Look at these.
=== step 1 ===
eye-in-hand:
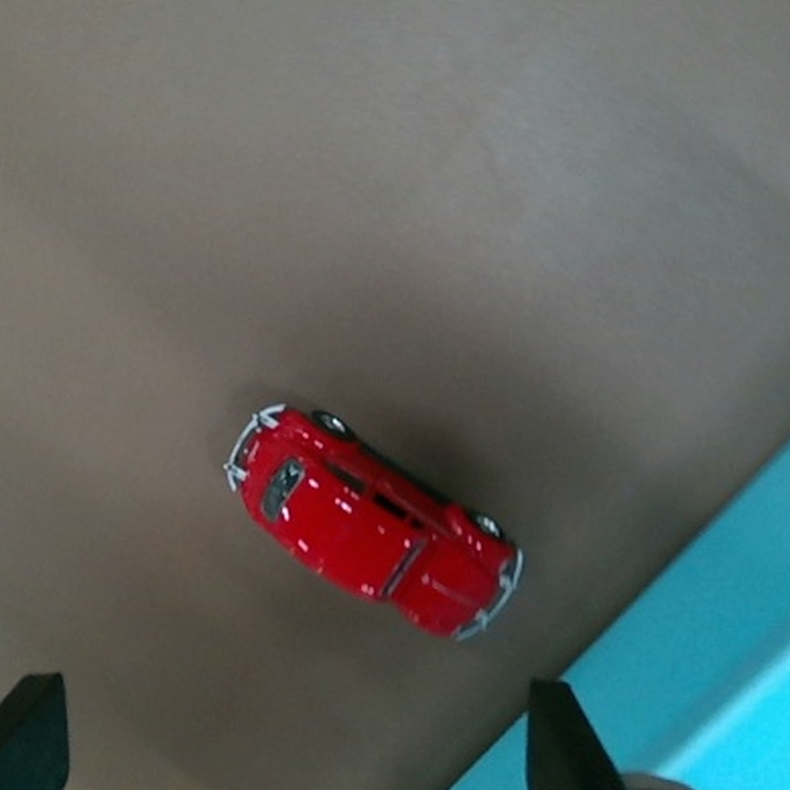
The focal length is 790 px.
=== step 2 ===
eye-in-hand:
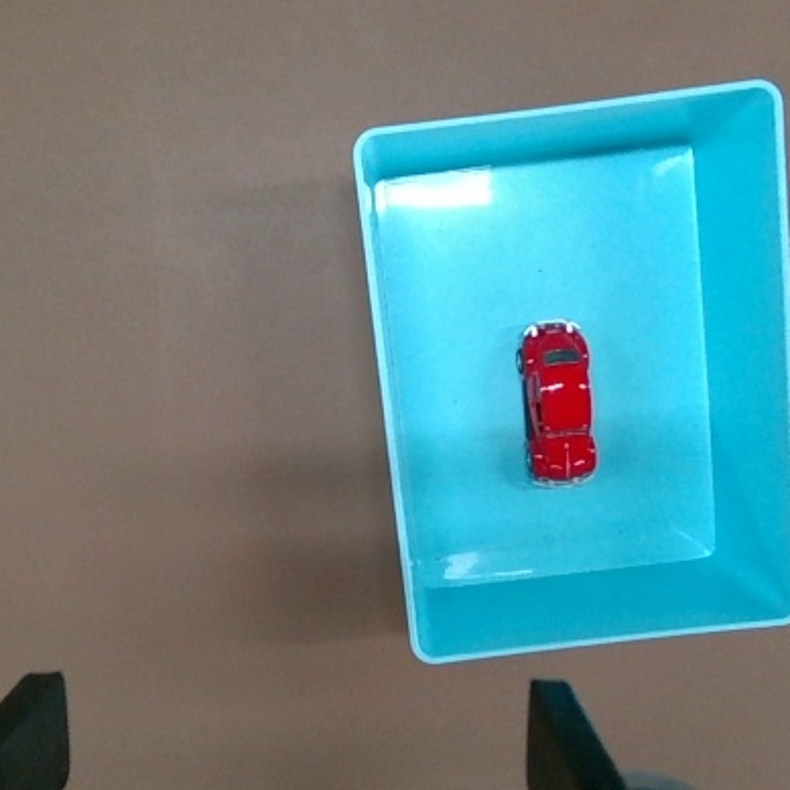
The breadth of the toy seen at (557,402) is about 0.04 m.
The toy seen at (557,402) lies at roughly 0.52 m from the camera.
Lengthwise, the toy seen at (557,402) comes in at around 0.11 m.
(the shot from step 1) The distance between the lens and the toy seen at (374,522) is 0.26 m.
